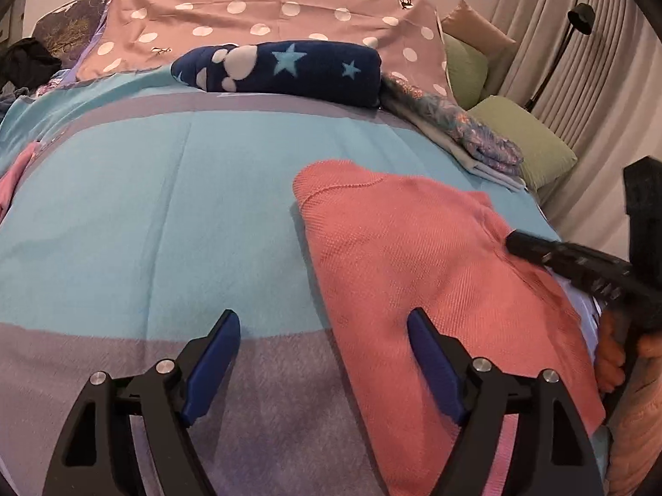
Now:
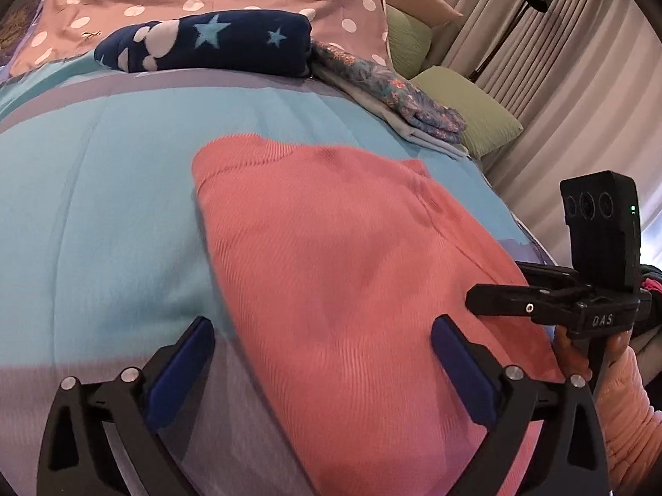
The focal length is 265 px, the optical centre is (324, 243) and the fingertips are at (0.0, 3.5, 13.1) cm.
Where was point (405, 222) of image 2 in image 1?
[473, 248]
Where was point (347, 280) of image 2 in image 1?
[425, 291]
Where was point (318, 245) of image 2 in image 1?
[405, 260]
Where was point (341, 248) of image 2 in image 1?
[422, 265]
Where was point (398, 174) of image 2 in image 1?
[466, 204]
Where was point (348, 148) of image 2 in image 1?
[426, 180]
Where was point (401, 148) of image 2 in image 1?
[466, 179]
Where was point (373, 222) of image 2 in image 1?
[447, 245]
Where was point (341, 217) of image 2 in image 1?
[423, 238]
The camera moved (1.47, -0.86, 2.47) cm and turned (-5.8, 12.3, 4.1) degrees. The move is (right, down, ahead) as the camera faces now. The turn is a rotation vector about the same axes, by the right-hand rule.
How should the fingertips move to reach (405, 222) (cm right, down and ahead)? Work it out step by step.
Match in image 1: (473, 248)
Lens distortion: too large to triangulate
Depth by eye ≈ 15.5 cm
Right of the camera ≈ 4.9 cm
Down from the camera ≈ -1.3 cm
Offset = (right, down, depth) − fingertips = (4.9, -1.3, 15.5) − (0.0, 3.5, 13.1) = (4.9, -4.8, 2.4) cm
Between the fingers? no
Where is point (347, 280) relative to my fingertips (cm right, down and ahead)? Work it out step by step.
Match in image 1: (425, 291)
Lens distortion: too large to triangulate
Depth by eye ≈ 11.2 cm
Right of the camera = (x − centre x) × depth ÷ focal length = (347 − 324) × 11.2 ÷ 265 = 1.0 cm
Down from the camera = (y − centre y) × depth ÷ focal length = (280 − 243) × 11.2 ÷ 265 = 1.6 cm
Offset = (right, down, depth) − fingertips = (1.0, 1.6, 11.2) − (0.0, 3.5, 13.1) = (1.0, -1.9, -1.9) cm
Between the fingers? no
